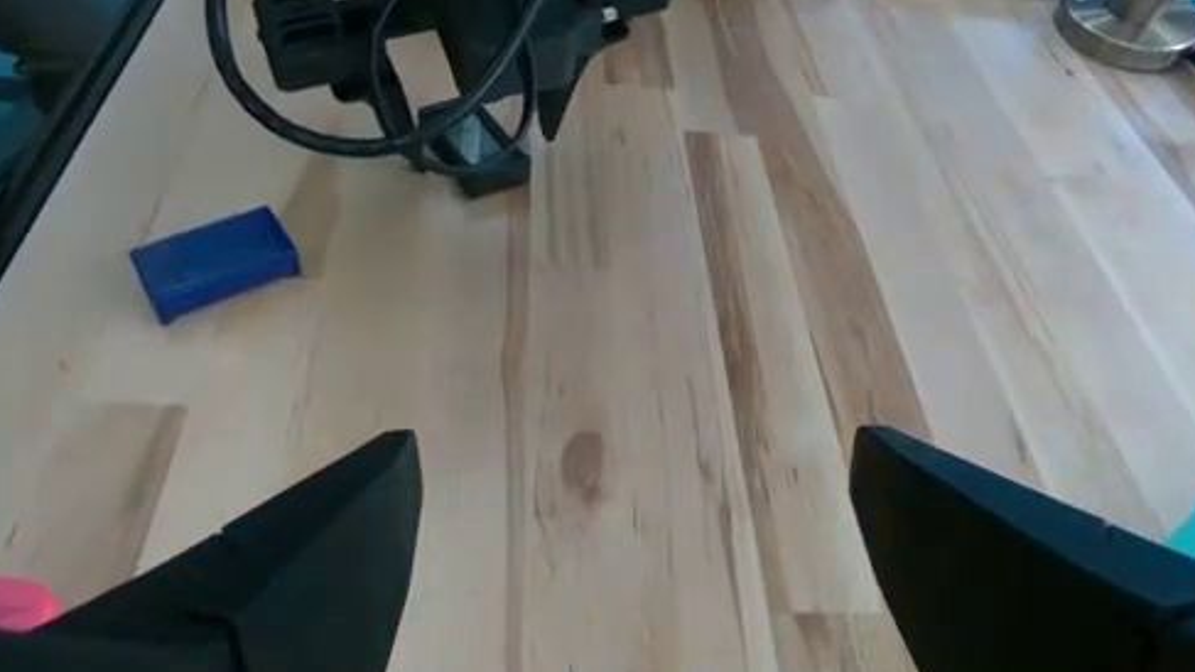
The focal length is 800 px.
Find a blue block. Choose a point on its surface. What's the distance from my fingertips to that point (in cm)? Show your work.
Where the fingertips would meet: pixel (655, 456), depth ≈ 10.9 cm
Blue block: pixel (214, 261), depth ≈ 33.9 cm
Forward = object depth - fingertip depth = 33.9 - 10.9 = 23.0 cm
Right of the fingertips ≈ -16.7 cm
Down from the fingertips ≈ -4.4 cm
Distance = √(forward² + right² + down²) = √(23.0² + (-16.7)² + (-4.4)²) = 28.8 cm
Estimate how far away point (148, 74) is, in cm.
43.7
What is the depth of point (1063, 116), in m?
0.521
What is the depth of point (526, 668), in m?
0.264
